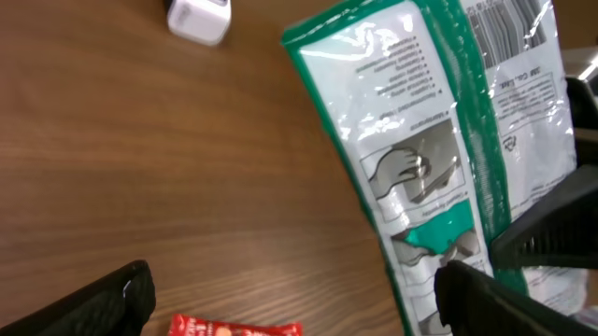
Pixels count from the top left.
Which one's nearer, the point at (545,93) or the point at (172,47)?
[A] the point at (545,93)
[B] the point at (172,47)
A
Which one's nearer, the point at (252,99) or the point at (78,319)?
[A] the point at (78,319)
[B] the point at (252,99)
A
Which one's nearer, the point at (163,34) or the point at (209,254)?
[A] the point at (163,34)
[B] the point at (209,254)
B
Give me the depth of the point at (25,49).
[A] 43 cm
[B] 30 cm
B
What's the spatial distance between the point at (163,34) and the point at (25,49)?
[A] 29 cm
[B] 18 cm
B
